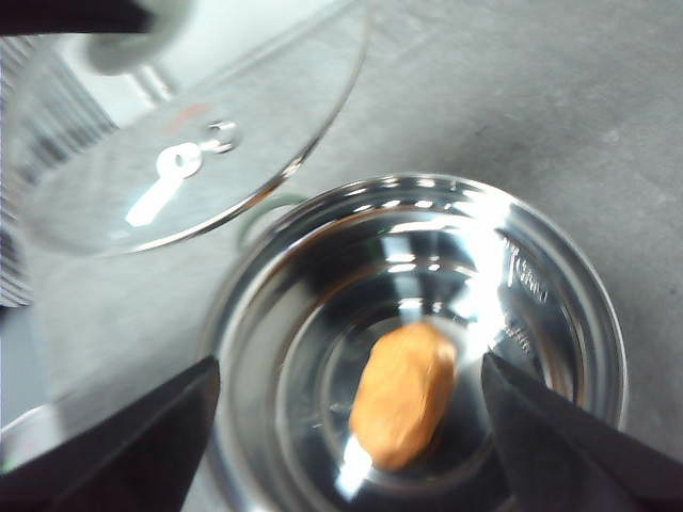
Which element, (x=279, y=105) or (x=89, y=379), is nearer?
(x=89, y=379)

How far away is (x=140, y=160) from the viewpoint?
610 millimetres

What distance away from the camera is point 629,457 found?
0.078 metres

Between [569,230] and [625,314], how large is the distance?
0.278ft

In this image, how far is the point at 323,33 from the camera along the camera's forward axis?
65.4 cm

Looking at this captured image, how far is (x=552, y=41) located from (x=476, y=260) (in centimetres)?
35.9

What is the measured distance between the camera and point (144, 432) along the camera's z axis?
8.6 cm

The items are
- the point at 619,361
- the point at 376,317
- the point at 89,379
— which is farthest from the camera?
the point at 89,379

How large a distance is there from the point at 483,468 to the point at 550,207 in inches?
9.64

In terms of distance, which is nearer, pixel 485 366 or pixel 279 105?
pixel 485 366

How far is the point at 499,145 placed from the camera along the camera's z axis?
490 mm

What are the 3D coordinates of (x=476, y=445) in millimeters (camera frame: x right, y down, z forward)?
(83, 126, 319)

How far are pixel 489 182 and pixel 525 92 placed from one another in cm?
12.5

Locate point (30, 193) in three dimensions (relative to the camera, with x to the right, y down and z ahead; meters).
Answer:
(-0.415, -0.079, 0.627)

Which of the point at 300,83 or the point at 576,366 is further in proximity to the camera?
the point at 300,83

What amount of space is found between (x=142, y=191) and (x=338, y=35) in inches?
12.79

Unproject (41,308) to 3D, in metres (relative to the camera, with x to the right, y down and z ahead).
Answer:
(-0.334, 0.058, 0.524)

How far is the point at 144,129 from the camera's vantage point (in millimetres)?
639

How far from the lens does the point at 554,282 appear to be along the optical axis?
0.278 m

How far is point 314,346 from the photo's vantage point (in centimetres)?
37.8

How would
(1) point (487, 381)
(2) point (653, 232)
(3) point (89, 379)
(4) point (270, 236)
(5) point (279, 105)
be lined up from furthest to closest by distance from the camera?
(5) point (279, 105)
(3) point (89, 379)
(2) point (653, 232)
(4) point (270, 236)
(1) point (487, 381)

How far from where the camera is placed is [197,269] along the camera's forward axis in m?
0.501
